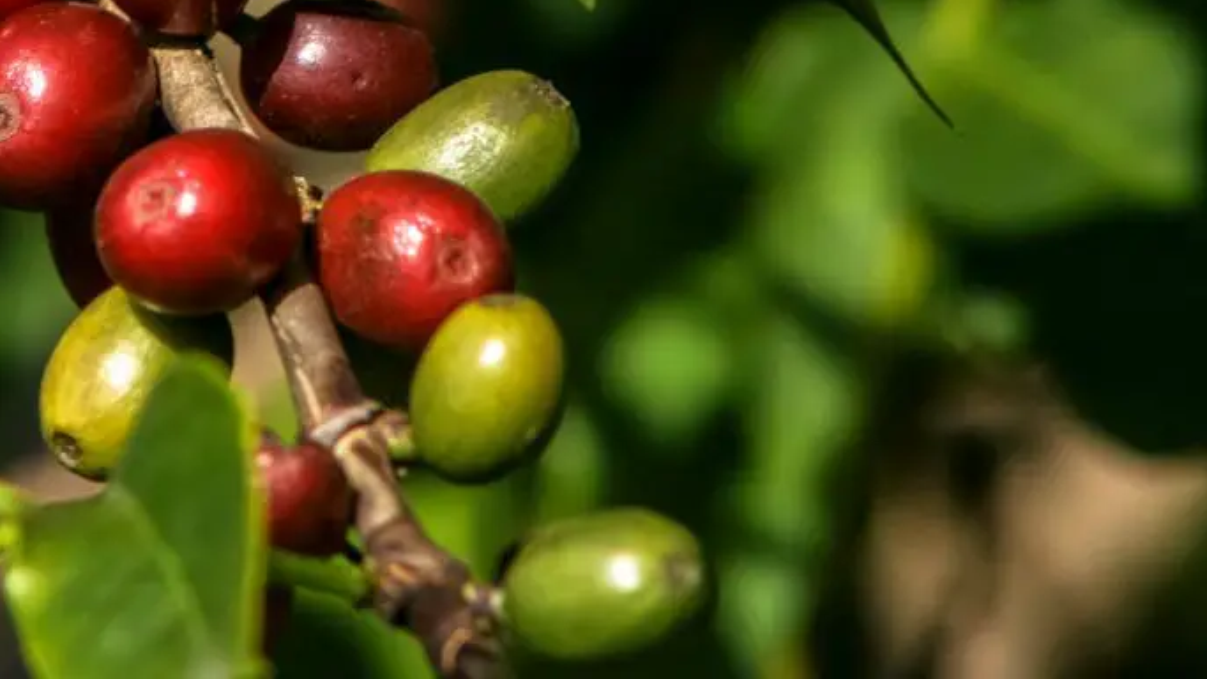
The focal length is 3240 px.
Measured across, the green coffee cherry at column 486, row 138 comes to 0.010 m.
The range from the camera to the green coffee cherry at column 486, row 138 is 0.226 m.
